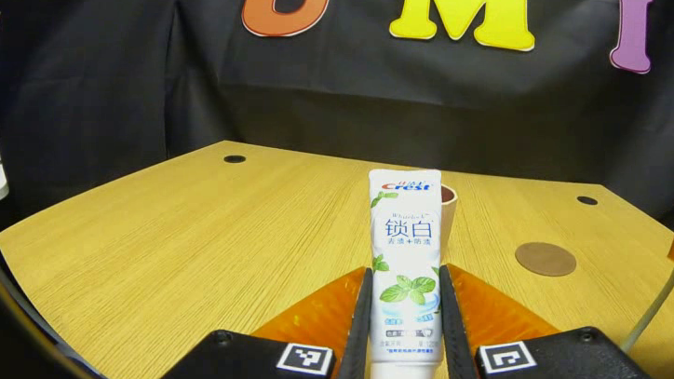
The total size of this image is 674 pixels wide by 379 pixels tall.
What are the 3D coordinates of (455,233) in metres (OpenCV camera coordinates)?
(0.162, 0.073, 0.389)

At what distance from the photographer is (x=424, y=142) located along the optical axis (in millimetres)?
628

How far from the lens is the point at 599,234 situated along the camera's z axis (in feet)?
1.12

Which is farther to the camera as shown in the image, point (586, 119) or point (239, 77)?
point (239, 77)

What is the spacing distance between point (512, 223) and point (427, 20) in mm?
499

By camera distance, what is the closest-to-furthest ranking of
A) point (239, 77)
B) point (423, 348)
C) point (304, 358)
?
point (304, 358) → point (423, 348) → point (239, 77)

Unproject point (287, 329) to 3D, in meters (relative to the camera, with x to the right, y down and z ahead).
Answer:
(-0.021, 0.058, 0.098)

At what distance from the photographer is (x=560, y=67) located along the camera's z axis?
44.2cm

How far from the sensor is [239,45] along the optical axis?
649 mm

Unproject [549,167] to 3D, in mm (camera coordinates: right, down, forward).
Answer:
(488, -45, 560)

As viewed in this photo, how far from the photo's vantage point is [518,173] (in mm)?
592

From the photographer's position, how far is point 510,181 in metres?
0.57

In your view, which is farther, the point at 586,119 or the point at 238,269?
the point at 586,119

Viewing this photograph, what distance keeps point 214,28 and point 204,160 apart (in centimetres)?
39.7

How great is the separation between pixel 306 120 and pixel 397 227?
59.4 centimetres

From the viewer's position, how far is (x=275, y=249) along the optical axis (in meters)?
0.35

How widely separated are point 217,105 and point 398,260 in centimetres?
74.5

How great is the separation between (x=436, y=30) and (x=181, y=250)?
64.4 cm

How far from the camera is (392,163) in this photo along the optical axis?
675 millimetres

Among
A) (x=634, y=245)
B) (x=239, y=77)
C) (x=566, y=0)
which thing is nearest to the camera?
(x=634, y=245)

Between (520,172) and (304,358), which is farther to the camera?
(520,172)

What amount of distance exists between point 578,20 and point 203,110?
96.7cm

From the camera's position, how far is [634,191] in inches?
18.93
